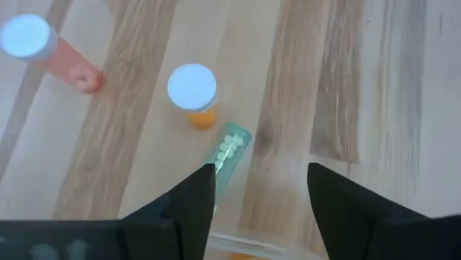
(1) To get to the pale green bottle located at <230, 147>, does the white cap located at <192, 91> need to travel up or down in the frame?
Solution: Down
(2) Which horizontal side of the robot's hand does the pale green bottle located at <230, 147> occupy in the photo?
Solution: Left
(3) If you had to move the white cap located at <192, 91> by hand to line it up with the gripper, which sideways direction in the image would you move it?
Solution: Right
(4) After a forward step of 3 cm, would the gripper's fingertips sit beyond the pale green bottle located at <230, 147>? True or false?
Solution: False
